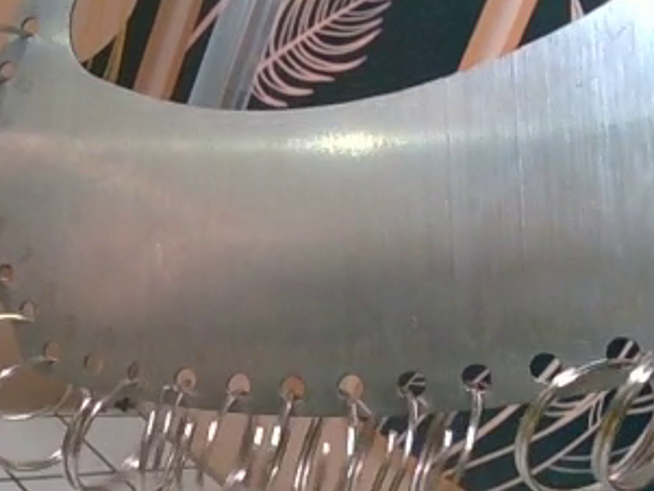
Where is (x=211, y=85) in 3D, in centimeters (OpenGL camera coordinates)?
(-11.4, 15.5, -86.0)

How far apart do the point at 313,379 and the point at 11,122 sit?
0.08 metres

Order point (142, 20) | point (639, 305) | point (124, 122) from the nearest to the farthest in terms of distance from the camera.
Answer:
point (639, 305)
point (124, 122)
point (142, 20)

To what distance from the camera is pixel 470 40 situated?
72.4 centimetres

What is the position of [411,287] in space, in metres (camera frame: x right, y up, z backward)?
(0.012, -0.006, -0.130)

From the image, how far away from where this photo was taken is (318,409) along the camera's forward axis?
0.432 feet

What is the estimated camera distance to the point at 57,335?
0.484ft

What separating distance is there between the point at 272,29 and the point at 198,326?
757mm

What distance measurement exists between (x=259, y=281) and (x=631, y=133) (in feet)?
0.19

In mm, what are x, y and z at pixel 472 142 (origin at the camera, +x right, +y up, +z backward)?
(21, 15, -132)

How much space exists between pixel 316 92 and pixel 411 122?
0.69 meters

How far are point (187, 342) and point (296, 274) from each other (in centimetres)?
2.1

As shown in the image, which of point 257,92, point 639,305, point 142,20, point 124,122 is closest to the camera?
point 639,305

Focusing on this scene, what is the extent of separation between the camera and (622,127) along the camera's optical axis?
126 mm

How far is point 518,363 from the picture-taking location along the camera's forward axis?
0.12 m

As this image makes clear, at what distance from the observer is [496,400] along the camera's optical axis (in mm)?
124

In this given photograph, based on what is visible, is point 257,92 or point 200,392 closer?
point 200,392

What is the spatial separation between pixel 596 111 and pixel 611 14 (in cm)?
1.4

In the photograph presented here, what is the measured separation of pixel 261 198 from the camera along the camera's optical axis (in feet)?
0.46

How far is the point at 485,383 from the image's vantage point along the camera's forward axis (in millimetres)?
126

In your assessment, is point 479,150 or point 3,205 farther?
point 3,205

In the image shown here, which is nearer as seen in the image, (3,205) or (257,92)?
(3,205)

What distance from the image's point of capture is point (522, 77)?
0.13 metres
